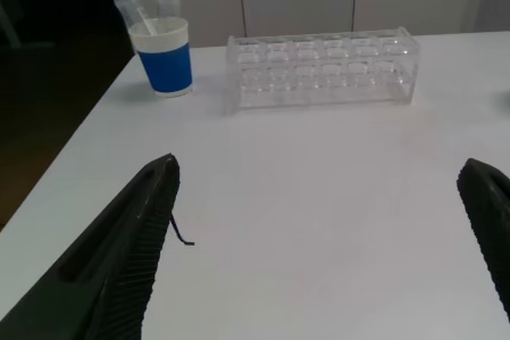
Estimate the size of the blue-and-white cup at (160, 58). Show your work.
True size ≈ 10.4 cm
Opposite edges: (157, 18), (163, 96)
Apparent size = √((163 − 157)² + (96 − 18)²) = 78 px
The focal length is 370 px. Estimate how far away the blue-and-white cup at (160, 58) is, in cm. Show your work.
Distance from the camera = focal length × true size ÷ apparent size = 370 × 10.4 ÷ 78 = 49.3 cm
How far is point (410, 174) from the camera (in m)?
0.37
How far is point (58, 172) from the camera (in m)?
0.40
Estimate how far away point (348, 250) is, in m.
0.30
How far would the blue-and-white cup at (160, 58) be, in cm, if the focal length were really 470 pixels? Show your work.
Distance from the camera = focal length × true size ÷ apparent size = 470 × 10.4 ÷ 78 = 62.7 cm
